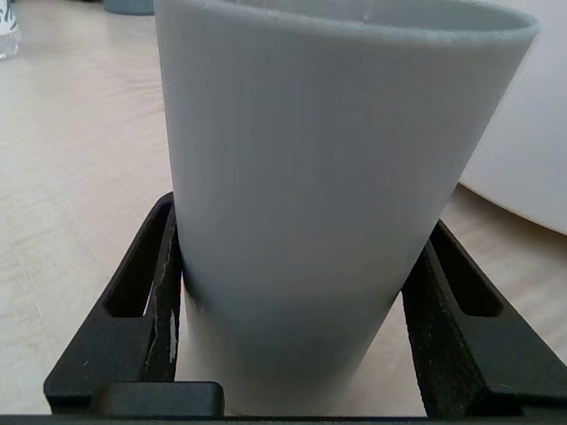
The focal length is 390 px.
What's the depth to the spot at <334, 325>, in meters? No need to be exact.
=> 0.10 m
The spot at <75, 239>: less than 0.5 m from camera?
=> yep
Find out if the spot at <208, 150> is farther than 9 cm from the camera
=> nope
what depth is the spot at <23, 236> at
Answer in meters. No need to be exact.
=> 0.19 m
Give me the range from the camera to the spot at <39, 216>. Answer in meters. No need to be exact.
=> 0.20 m
